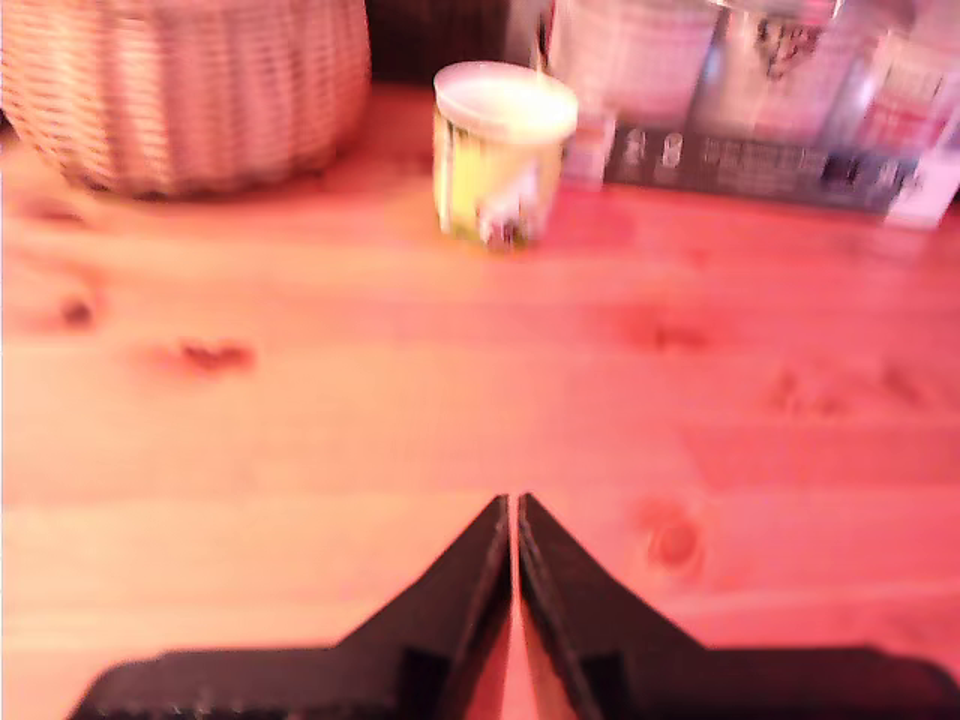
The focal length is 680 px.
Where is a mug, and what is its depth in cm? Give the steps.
Location: (500, 153)
Opposite edges: (434, 153), (562, 155)
Size in pixels = √((562 - 434)² + (155 - 153)²) = 128 px
True size ≈ 7.2 cm
Distance from the camera = focal length · true size / size in pixels = 680 · 7.2 / 128 = 38.2 cm
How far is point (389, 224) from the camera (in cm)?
42.4
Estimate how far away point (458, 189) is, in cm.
38.7
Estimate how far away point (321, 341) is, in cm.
33.8
